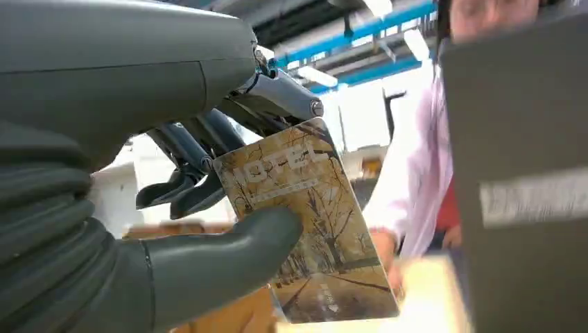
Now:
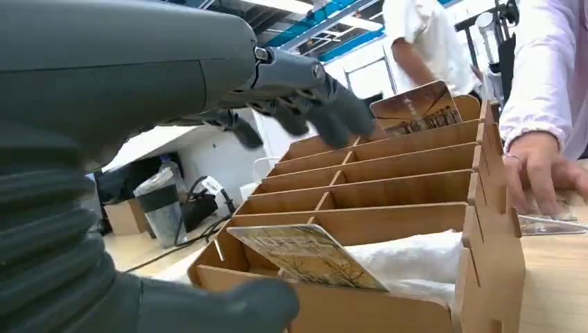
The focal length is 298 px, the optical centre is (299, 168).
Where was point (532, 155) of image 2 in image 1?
hidden
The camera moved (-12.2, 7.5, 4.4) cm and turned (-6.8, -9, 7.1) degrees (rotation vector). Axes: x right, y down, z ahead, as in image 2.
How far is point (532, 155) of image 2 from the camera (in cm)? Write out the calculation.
Match in image 1: hidden, so can't triangulate
Estimated depth ≈ 35.8 cm
